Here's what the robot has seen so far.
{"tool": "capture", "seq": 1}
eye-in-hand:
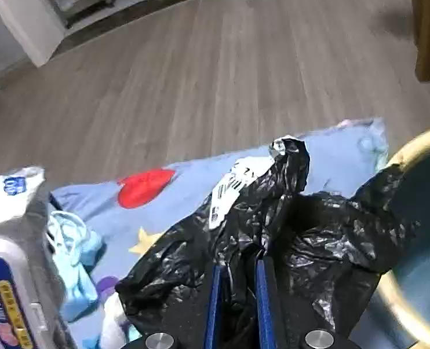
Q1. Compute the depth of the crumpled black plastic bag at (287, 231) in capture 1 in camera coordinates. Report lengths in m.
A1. 0.140 m

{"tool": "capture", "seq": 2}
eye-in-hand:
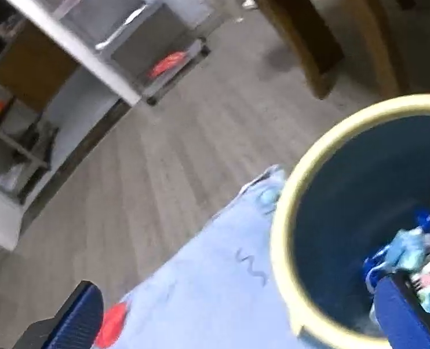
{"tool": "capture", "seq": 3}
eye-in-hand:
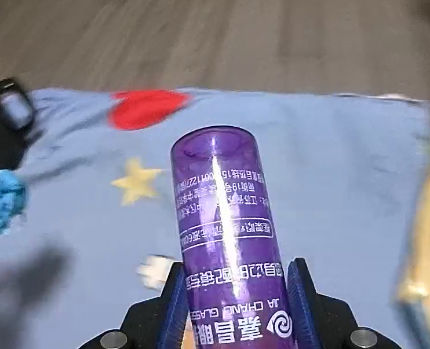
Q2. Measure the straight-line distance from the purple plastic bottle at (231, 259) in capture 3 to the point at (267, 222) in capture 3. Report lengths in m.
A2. 0.017 m

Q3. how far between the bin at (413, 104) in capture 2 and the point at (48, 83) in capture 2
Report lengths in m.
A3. 3.441 m

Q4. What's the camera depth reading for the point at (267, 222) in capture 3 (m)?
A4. 0.110 m

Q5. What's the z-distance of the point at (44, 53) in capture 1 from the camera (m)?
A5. 1.811 m

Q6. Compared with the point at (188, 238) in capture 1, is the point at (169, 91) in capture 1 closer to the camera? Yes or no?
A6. no

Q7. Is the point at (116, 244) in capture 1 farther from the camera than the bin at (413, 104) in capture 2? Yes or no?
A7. yes

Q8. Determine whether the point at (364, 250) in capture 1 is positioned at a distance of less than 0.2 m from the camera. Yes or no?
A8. yes

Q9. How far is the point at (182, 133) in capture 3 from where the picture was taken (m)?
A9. 0.360 m

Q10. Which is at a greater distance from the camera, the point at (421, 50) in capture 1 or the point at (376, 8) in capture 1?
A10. the point at (376, 8) in capture 1

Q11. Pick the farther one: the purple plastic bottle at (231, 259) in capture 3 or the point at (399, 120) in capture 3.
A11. the point at (399, 120) in capture 3

